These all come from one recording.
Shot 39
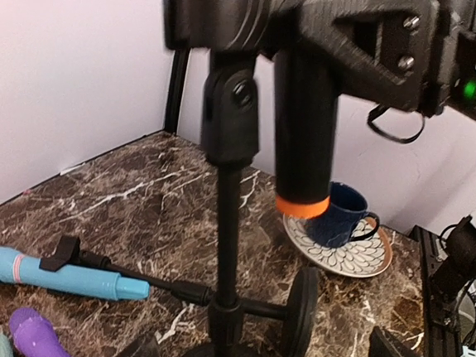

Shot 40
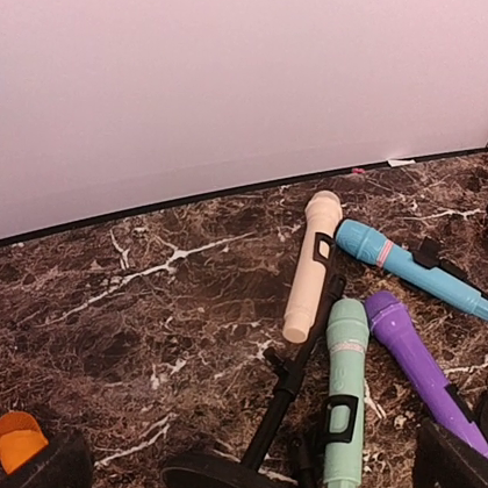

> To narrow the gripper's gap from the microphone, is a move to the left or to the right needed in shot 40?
right
